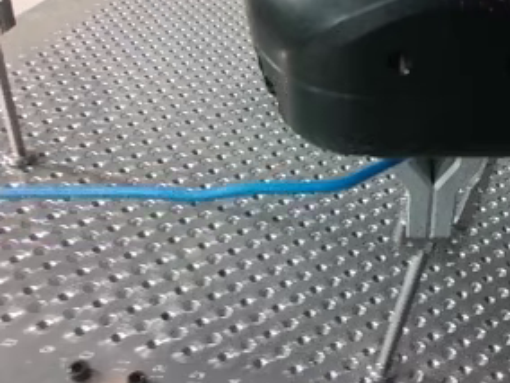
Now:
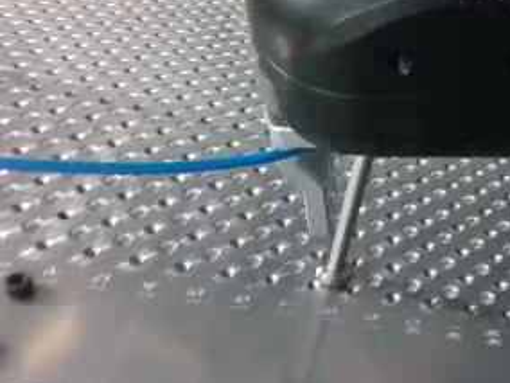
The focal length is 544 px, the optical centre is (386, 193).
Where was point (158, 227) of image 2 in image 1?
[241, 327]
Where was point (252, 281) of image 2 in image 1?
[314, 377]
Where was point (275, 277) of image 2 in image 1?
[334, 375]
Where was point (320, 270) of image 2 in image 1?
[370, 368]
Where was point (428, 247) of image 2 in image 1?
[464, 343]
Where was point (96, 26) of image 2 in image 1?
[183, 124]
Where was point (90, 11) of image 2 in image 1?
[178, 109]
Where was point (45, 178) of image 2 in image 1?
[150, 281]
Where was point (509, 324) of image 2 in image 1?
out of view
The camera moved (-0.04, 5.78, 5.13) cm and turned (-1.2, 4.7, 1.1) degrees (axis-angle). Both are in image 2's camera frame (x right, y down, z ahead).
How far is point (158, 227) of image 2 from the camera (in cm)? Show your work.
Same point in image 1: (241, 327)
Lens distortion: small
Without the rotation = (241, 327) rotated by (1.2, -4.7, -1.1) degrees = (195, 321)
Parallax in y = 321 − 227 = 94 px
Pixels from centre = 321 − 193 = 128 px
Depth = (focal length × move down − pixels from centre × move ahead) ÷ parallax = (544 × 5.78 − 128 × 5.13) ÷ 94 = (3144.32 − 656.64) ÷ 94 = 2487.68 ÷ 94 = 26.5 cm
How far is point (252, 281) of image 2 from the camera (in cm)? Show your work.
Same point in image 1: (314, 377)
Lens distortion: small
Without the rotation = (314, 377) rotated by (1.2, -4.7, -1.1) degrees = (272, 369)
Parallax in y = 369 − 281 = 88 px
Pixels from centre = 369 − 193 = 176 px
Depth = (focal length × move down − pixels from centre × move ahead) ÷ parallax = (544 × 5.78 − 176 × 5.13) ÷ 88 = (3144.32 − 902.88) ÷ 88 = 2241.44 ÷ 88 = 25.5 cm
